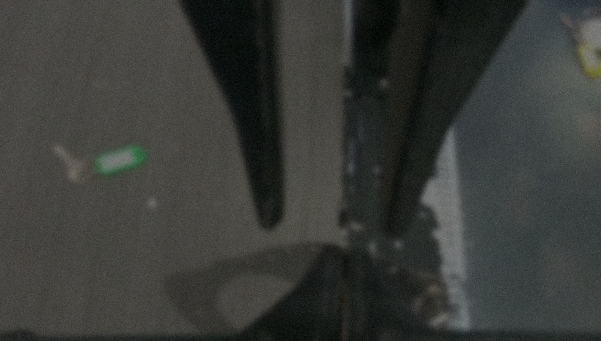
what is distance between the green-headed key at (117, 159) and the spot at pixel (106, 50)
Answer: 141 mm.
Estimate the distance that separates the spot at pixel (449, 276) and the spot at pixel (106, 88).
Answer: 418 mm.
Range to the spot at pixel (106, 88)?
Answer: 563 mm.
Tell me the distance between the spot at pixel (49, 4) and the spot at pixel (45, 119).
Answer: 155 mm.
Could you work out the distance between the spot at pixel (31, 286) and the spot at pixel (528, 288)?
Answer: 481 mm.
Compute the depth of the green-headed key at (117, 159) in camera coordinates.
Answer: 522 mm.
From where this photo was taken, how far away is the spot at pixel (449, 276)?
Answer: 489 mm.
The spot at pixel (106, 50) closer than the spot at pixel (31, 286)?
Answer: No.
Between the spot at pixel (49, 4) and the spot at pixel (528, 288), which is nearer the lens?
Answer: The spot at pixel (528, 288).
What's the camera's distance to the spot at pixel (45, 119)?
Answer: 542 mm.
